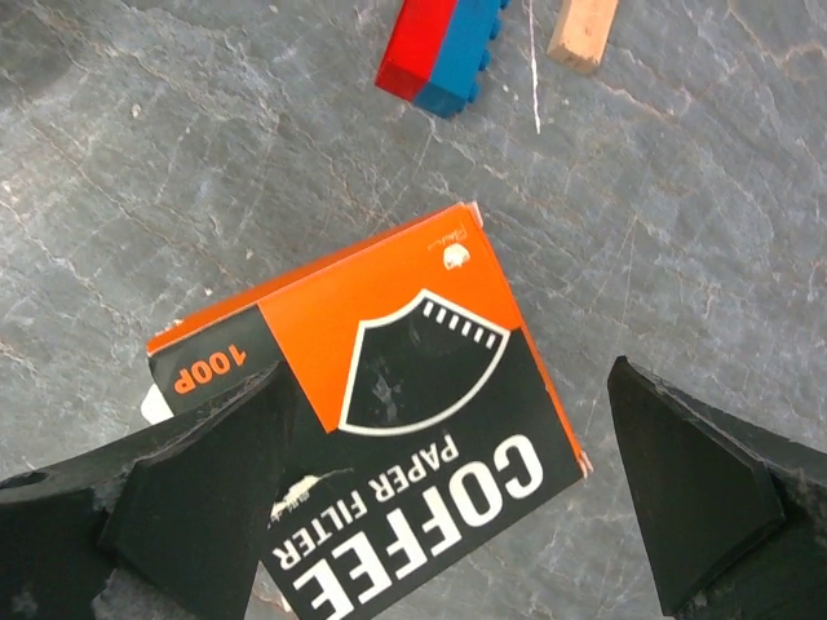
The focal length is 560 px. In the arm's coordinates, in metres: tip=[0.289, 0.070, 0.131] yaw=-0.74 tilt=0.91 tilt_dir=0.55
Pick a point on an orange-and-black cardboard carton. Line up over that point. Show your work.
Orange-and-black cardboard carton: pixel (434, 444)
Where the gripper would land: (391, 350)
Offset right in the picture ≈ 0.018 m
Offset up in the picture ≈ -0.039 m
Picture right, in the arm's axes = (cos(yaw), sin(yaw)) = (cos(-0.74), sin(-0.74)) = (0.738, -0.674)
Picture up, in the arm's axes = (-sin(yaw), cos(yaw)) = (0.674, 0.738)
Move = offset right × picture right + offset up × picture up = 0.018 × (0.738, -0.674) + (-0.039) × (0.674, 0.738) = (-0.013, -0.041) m
New position = tip + move = (0.289, 0.070) + (-0.013, -0.041) = (0.276, 0.029) m
Length of the move = √((-0.013)² + (-0.041)²) = 0.043 m
Lined up already (within 0.02 m)? 0.043 ≥ 0.02, so no
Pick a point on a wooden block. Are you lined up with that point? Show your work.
Wooden block: pixel (579, 38)
Where the gripper would land: (391, 350)
Offset right in the picture ≈ 0.105 m
Offset up in the picture ≈ 0.152 m
Picture right, in the arm's axes = (cos(yaw), sin(yaw)) = (cos(-0.74), sin(-0.74)) = (0.738, -0.674)
Picture up, in the arm's axes = (-sin(yaw), cos(yaw)) = (0.674, 0.738)
Move = offset right × picture right + offset up × picture up = 0.105 × (0.738, -0.674) + 0.152 × (0.674, 0.738) = (0.180, 0.041) m
New position = tip + move = (0.289, 0.070) + (0.180, 0.041) = (0.469, 0.111) m
Length of the move = √(0.180² + 0.041²) = 0.185 m
Lined up (within 0.02 m)? 0.185 ≥ 0.02, so no
